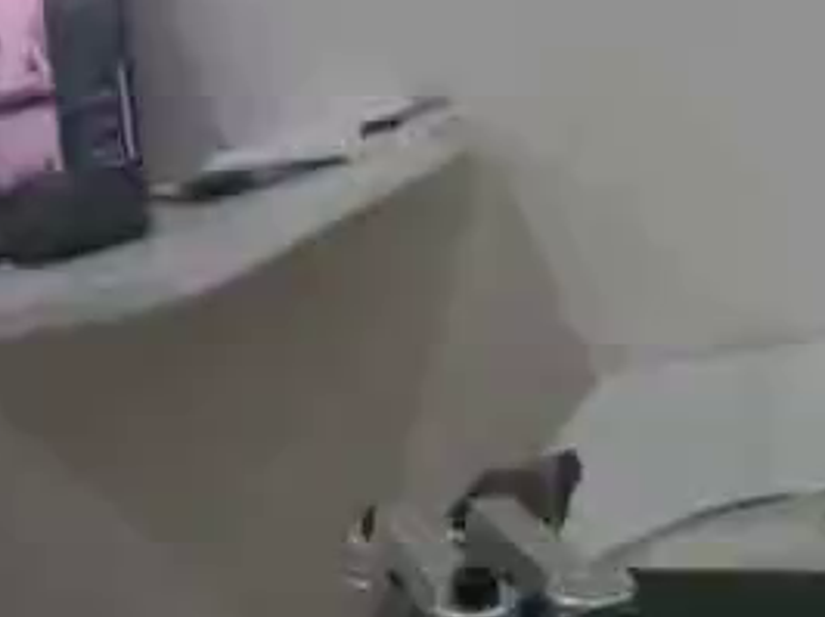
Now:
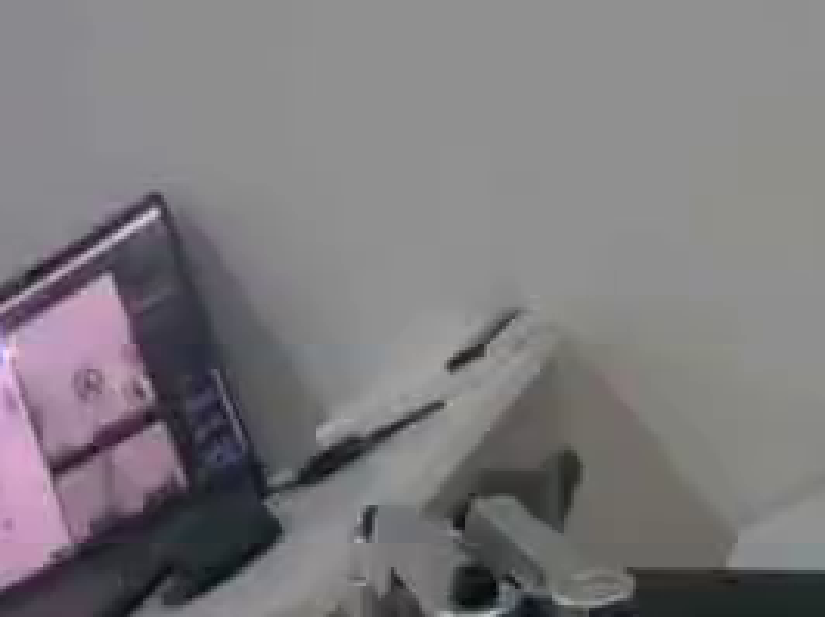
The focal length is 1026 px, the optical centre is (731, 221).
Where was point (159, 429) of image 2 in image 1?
[47, 112]
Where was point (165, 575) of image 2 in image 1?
[14, 250]
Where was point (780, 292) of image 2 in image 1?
[703, 153]
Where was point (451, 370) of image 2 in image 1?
[363, 134]
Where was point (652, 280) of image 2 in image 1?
[584, 106]
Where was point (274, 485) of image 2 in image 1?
[154, 194]
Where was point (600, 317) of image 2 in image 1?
[522, 129]
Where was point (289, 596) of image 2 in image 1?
[142, 275]
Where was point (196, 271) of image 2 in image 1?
out of view
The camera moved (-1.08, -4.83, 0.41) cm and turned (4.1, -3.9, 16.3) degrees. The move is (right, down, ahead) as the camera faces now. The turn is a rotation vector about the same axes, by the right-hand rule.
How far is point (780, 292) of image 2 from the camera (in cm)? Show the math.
Same point in image 1: (703, 153)
Lens distortion: small
With the camera's turn undone = (703, 153) rotated by (-4.1, 3.9, -16.3) degrees = (764, 226)
Shift in y = 226 - 292 = -66 px
Pixels from centre = 226 - 221 = 5 px
Depth = (focal length * move down - pixels from centre * move ahead) / shift = (1026 * (-4.83) - 5 * 0.41) / (-66) = (-4955.58 - 2.05) / (-66) = -4957.63 / (-66) = 75.1 cm
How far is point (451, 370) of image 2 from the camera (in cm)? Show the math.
Same point in image 1: (363, 134)
Lens distortion: small
With the camera's turn undone = (363, 134) rotated by (-4.1, 3.9, -16.3) degrees = (440, 302)
Shift in y = 302 - 370 = -68 px
Pixels from centre = 302 - 221 = 81 px
Depth = (focal length * move down - pixels from centre * move ahead) / shift = (1026 * (-4.83) - 81 * 0.41) / (-68) = (-4955.58 - 33.21) / (-68) = -4988.79 / (-68) = 73.4 cm
